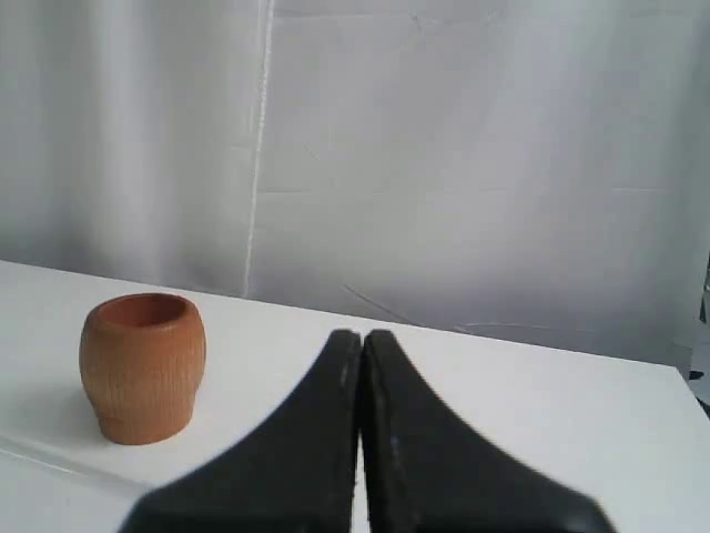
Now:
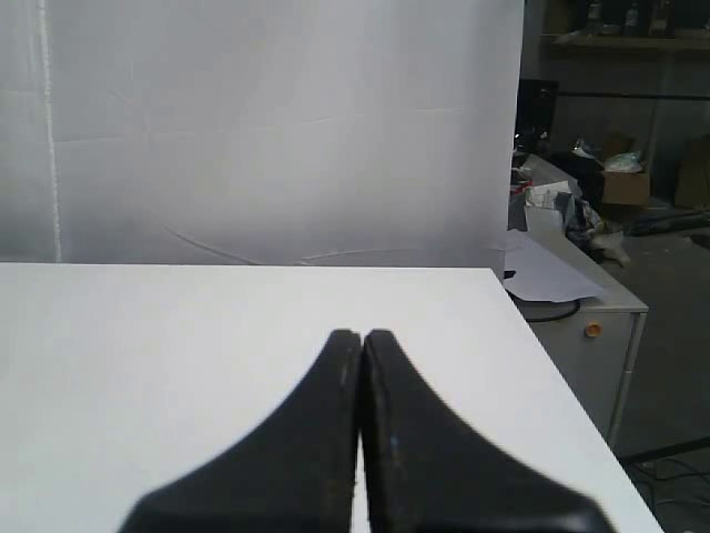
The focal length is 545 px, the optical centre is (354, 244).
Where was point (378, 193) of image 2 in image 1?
[551, 270]
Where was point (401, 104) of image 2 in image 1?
[587, 183]
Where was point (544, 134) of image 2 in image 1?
out of view
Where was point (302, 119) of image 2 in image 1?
[480, 190]
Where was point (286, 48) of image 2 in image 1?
[474, 122]
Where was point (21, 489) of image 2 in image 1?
hidden
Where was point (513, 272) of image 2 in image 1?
[700, 374]
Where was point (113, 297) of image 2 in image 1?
[291, 339]
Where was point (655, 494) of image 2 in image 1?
out of view
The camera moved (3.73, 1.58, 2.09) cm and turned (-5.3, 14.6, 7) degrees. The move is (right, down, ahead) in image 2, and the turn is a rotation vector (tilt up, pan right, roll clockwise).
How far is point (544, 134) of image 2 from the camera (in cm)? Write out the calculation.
In image 1: out of view, so can't triangulate
Estimated depth ≈ 363.8 cm
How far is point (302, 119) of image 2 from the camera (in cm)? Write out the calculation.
In image 1: (480, 190)
Lens distortion: small
Without the rotation = (480, 190) rotated by (5.3, -14.6, -7) degrees = (329, 134)
Disparity in x = 329 - 302 = 27 px
Pixels from centre = 329 - 354 = -25 px
Depth = (focal length * move right - pixels from centre * move ahead) / disparity = (545 * 3.73 - (-25) * 2.09) / 27 = (2032.85 - (-52.25)) / 27 = 2085.1 / 27 = 77.2 cm
